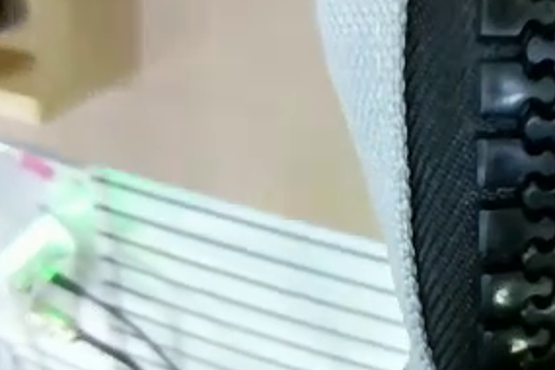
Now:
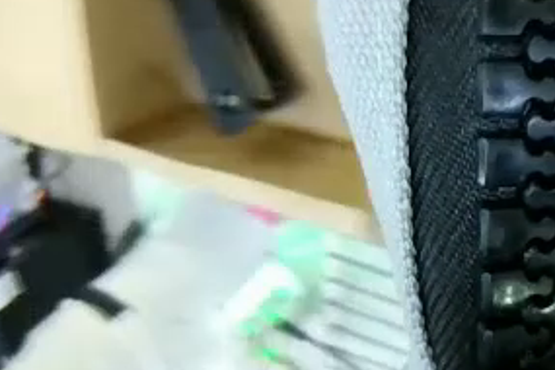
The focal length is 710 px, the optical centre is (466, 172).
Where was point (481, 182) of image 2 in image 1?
moved
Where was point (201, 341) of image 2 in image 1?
out of view
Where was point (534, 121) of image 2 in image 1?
moved
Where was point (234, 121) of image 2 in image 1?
out of view
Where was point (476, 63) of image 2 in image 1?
moved
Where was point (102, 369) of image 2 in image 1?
out of view
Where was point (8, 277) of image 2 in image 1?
out of view
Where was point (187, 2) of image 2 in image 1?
out of view
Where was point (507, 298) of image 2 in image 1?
moved
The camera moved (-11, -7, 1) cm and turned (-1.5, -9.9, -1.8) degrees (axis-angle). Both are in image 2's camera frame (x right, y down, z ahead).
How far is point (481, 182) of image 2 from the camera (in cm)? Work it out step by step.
Match in image 1: it moved, so can't triangulate
Depth by eye ≈ 8.2 cm
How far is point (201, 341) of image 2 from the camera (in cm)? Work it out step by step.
Match in image 1: out of view, so can't triangulate
Depth by eye ≈ 59.0 cm
